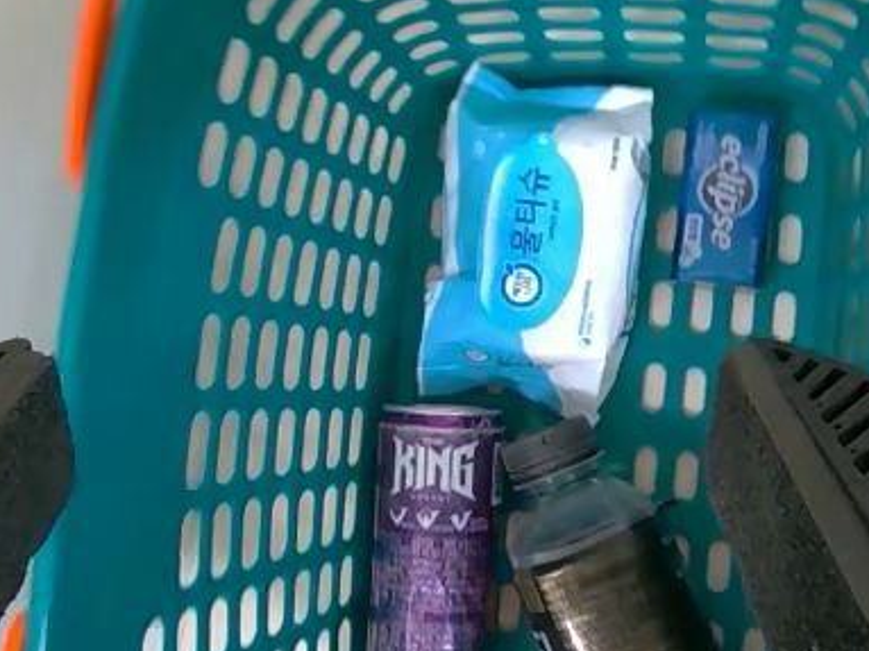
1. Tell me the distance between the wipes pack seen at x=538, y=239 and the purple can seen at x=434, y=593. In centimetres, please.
15.3cm
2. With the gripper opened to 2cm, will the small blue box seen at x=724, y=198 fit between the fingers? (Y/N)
N
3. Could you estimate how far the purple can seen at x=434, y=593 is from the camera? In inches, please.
14.3in from the camera.
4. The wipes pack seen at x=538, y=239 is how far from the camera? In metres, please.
I'd estimate 0.375m.
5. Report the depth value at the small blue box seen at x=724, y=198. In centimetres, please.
It's roughly 38.3cm from the lens.
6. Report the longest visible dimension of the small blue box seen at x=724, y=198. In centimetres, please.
About 7.5cm, I think.
